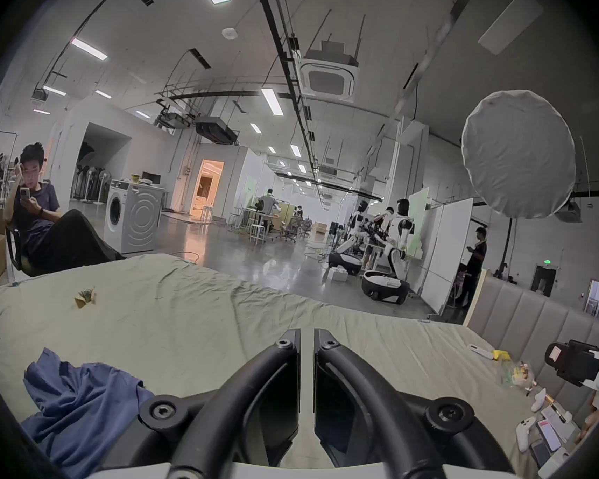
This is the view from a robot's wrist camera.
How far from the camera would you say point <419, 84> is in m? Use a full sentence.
The camera is separated from point <419, 84> by 3.23 metres.
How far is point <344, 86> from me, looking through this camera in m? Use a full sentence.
In this image, the depth of point <344, 86> is roughly 2.70 metres.
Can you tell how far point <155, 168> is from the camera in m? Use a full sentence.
From the look of it, point <155, 168> is 5.84 metres from the camera.
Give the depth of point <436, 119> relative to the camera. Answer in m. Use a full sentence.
The range from the camera to point <436, 119> is 4.31 metres.
